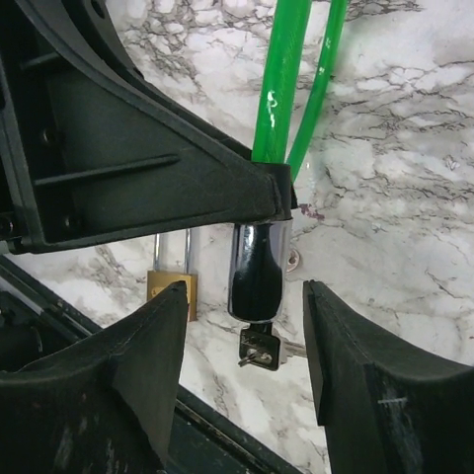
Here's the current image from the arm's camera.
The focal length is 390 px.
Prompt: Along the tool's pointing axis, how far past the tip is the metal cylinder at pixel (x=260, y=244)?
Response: Roughly 0.2 in.

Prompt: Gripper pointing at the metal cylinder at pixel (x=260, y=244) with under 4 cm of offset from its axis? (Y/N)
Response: Y.

